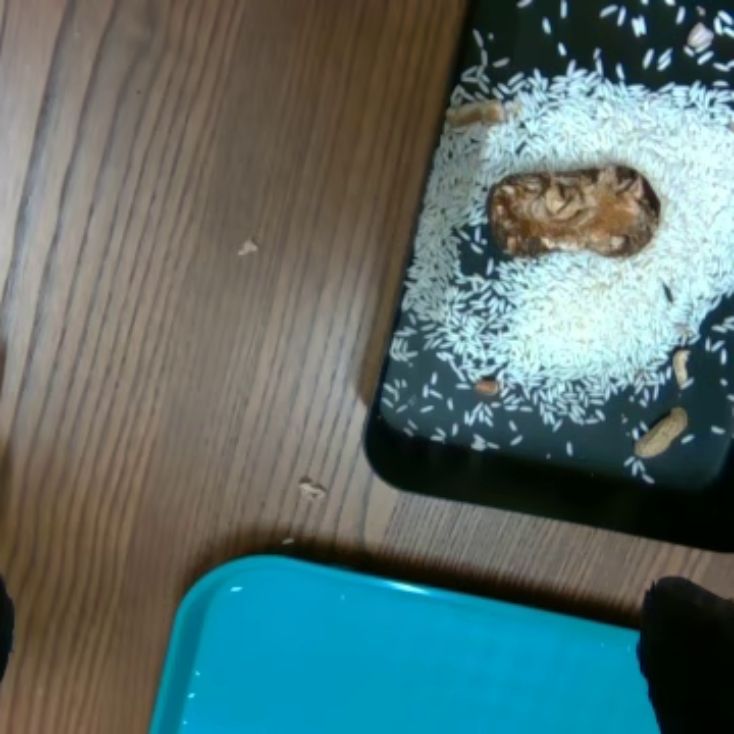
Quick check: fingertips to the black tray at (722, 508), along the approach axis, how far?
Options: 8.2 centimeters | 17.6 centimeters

17.6 centimeters

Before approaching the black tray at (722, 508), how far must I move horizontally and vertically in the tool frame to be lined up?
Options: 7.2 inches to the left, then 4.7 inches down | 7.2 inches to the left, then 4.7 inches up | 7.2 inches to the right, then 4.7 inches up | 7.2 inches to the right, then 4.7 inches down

7.2 inches to the right, then 4.7 inches down

